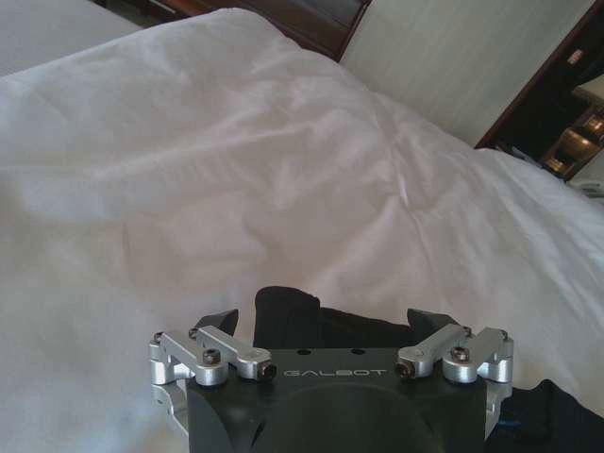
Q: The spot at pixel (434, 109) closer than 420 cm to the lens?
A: Yep.
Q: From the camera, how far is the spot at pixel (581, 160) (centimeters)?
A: 215.4 cm.
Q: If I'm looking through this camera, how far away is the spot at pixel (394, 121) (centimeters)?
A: 103.1 cm.
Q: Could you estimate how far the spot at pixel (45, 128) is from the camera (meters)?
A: 0.287 m.
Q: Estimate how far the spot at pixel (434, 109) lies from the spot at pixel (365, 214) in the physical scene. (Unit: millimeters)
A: 3191 mm.
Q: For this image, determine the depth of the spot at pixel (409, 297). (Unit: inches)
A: 14.7 in.
